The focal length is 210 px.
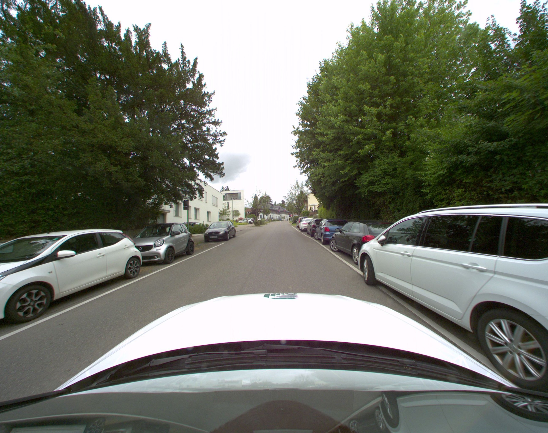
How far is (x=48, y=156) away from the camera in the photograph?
6.11m

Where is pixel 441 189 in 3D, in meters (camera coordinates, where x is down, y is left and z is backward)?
(-0.91, -5.98, -7.48)

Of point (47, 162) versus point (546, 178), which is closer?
point (546, 178)

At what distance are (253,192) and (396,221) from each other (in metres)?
35.6

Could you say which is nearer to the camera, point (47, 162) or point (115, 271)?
point (115, 271)

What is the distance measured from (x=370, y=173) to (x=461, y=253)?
9.65 m

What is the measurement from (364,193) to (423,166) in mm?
3850

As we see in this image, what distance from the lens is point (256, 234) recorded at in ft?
61.7

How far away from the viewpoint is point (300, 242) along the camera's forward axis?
40.8ft

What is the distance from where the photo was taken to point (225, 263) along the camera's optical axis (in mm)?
7048

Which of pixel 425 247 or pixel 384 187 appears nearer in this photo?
pixel 425 247

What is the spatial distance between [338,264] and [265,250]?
12.6 ft

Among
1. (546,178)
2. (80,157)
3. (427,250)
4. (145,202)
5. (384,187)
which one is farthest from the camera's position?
(145,202)

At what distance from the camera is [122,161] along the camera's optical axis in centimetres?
801

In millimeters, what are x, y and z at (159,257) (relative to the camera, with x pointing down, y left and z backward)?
(1474, 4175, -7259)

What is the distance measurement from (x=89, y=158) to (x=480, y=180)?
12.4 m

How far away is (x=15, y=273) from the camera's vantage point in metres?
3.31

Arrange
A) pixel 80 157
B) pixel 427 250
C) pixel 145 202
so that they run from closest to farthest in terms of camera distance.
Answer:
1. pixel 427 250
2. pixel 80 157
3. pixel 145 202

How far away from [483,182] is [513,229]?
616 cm

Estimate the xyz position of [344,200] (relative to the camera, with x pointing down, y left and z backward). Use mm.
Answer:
(-1300, -5940, -18163)

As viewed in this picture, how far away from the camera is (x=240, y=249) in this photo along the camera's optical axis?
33.4 ft

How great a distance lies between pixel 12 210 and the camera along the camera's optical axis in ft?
22.0

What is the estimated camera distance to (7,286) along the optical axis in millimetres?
3152
